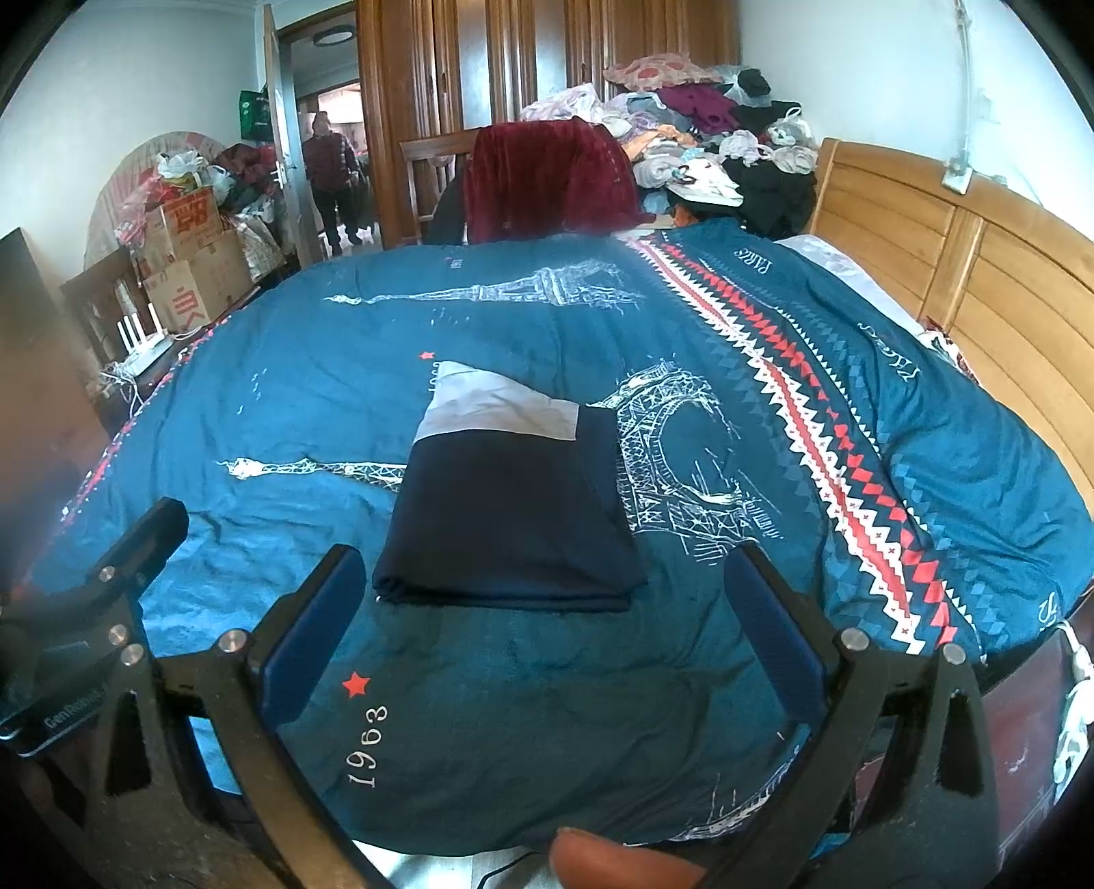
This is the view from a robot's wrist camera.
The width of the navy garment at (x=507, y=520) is 24.7 cm.
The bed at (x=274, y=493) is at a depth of 44.0 cm.
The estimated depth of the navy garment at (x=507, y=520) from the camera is 40.3 cm.
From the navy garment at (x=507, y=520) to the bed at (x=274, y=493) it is 29.8 cm.
